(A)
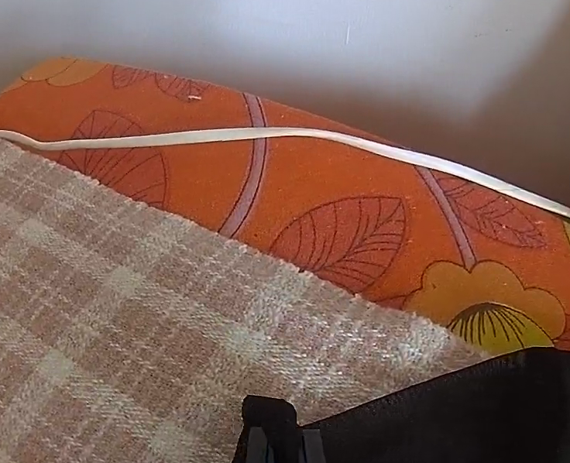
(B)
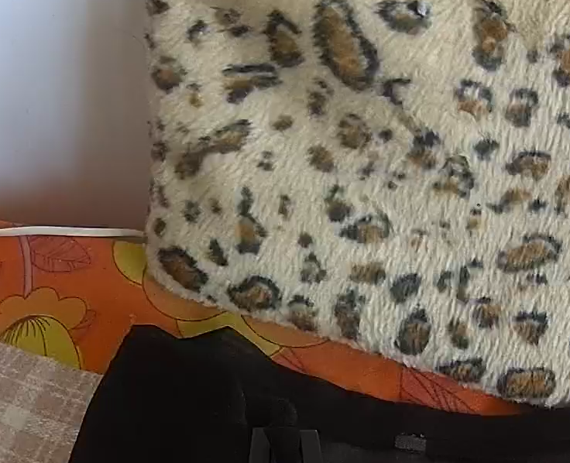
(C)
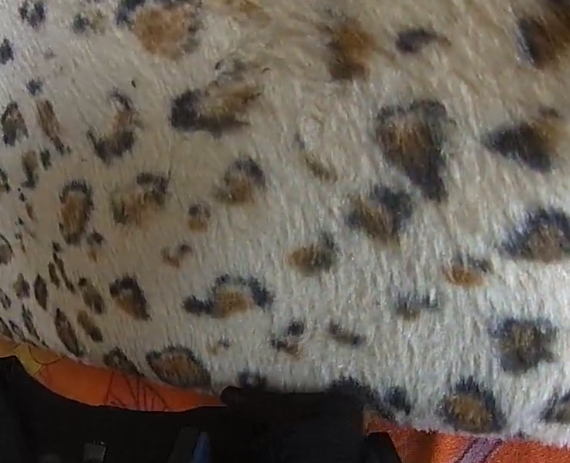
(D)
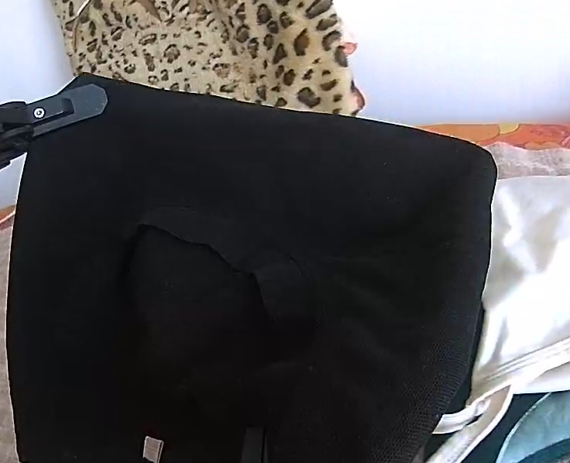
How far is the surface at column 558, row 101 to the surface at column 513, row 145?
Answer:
16.8 centimetres
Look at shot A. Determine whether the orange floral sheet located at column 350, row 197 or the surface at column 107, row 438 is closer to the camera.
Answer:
The surface at column 107, row 438
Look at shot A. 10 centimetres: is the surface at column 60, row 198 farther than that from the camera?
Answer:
Yes
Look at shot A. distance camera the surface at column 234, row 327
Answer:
14.7 centimetres
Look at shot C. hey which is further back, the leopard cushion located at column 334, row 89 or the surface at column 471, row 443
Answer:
The surface at column 471, row 443
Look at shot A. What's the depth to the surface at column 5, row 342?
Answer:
14.1 centimetres
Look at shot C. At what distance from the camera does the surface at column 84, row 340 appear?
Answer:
16.1 centimetres
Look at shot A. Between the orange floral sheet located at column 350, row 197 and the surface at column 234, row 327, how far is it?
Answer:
7.1 centimetres
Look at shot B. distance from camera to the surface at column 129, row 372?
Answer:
18.5 centimetres
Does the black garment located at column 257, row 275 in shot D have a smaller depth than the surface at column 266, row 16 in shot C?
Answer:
No
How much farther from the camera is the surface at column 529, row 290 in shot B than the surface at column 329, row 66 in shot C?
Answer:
9.0 centimetres
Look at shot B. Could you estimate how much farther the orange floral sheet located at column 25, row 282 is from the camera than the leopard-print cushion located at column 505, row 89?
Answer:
9.3 centimetres
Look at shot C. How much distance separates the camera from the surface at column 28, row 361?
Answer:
21.5 centimetres
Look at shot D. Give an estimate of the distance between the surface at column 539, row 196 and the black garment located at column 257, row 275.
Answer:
21.0 centimetres
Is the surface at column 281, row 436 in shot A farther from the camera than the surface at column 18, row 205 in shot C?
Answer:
No
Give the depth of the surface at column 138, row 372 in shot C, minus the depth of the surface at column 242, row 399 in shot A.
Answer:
2.2 centimetres
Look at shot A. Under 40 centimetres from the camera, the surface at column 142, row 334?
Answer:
Yes
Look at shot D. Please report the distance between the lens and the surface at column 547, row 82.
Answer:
51.1 centimetres
